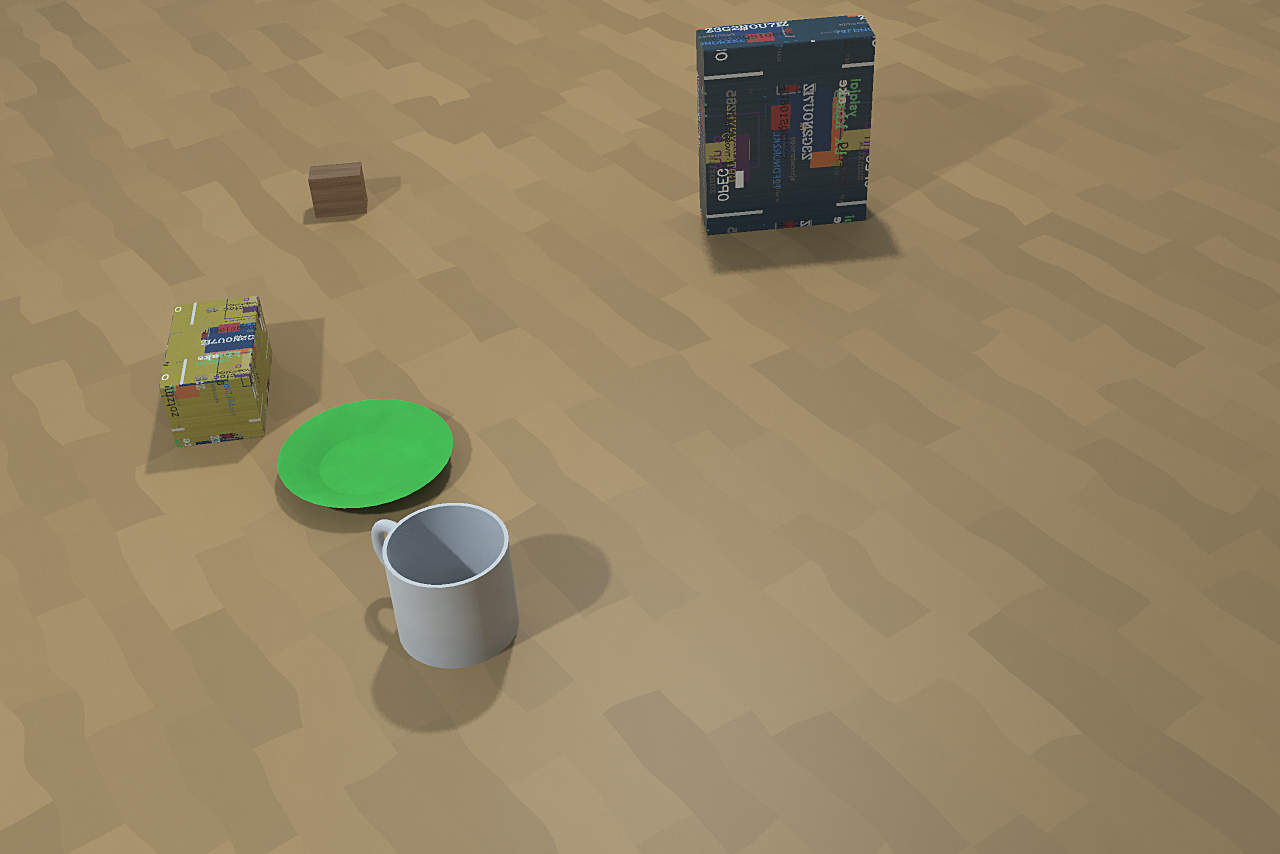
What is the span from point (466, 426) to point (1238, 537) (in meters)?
0.65

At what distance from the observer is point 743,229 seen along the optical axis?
1555 millimetres

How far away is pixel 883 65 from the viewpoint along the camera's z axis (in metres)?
1.87

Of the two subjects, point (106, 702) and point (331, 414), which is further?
point (331, 414)

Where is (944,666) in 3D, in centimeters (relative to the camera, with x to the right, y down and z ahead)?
(21.8, 17.2, 106.1)

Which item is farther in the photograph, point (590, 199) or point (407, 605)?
point (590, 199)

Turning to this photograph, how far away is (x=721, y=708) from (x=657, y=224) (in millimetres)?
680

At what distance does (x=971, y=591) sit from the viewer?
1120 mm

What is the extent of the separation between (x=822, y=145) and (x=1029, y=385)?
34.9cm

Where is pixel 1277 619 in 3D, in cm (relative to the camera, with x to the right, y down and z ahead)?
(46.6, 14.1, 108.3)

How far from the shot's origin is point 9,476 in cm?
128.5

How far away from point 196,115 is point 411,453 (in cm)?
78.4

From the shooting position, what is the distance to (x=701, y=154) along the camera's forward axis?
5.029 feet

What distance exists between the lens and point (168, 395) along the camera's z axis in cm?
127.2

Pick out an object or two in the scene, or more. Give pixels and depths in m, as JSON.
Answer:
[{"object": "plate", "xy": [365, 453], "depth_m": 1.281}, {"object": "box", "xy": [217, 371], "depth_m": 1.281}]

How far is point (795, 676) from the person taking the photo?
1.06 meters

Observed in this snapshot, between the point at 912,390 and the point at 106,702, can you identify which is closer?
the point at 106,702

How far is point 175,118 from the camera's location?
184.0 centimetres
